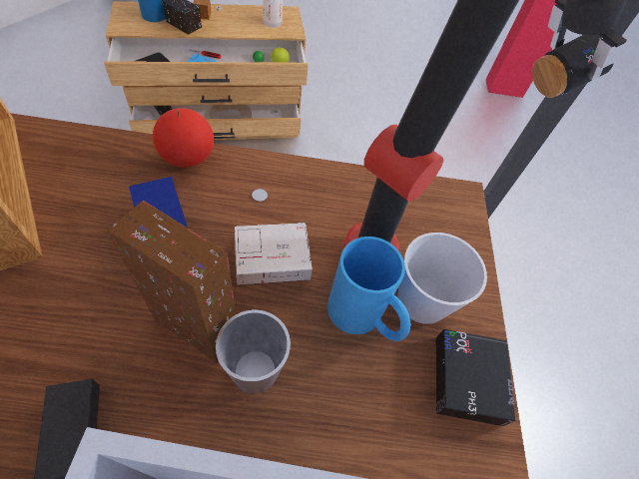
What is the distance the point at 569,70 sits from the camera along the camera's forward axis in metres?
0.678

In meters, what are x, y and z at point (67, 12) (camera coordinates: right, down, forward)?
(-1.349, -1.215, 2.270)

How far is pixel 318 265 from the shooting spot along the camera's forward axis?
540 millimetres

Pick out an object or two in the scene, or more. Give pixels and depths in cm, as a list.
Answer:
- mug (368, 272): 49.6 cm
- box (272, 253): 51.2 cm
- cup (440, 276): 52.8 cm

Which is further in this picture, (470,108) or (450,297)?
(470,108)

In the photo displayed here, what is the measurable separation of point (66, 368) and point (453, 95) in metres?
0.458

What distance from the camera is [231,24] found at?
1534 millimetres

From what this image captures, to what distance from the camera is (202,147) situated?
1.869ft

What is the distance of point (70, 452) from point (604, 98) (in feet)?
9.317

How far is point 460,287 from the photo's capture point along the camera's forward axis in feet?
1.644

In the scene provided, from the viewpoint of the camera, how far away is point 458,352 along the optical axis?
464 mm

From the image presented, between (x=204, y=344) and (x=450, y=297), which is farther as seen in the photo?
(x=450, y=297)

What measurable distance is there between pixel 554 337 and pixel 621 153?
3.893 feet

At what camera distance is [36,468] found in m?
0.369

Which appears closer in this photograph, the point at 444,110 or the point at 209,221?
the point at 444,110

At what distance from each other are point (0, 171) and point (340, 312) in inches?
18.85

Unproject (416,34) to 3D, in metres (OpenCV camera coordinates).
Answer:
(0.577, -1.216, 2.513)

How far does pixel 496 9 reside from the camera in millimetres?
297
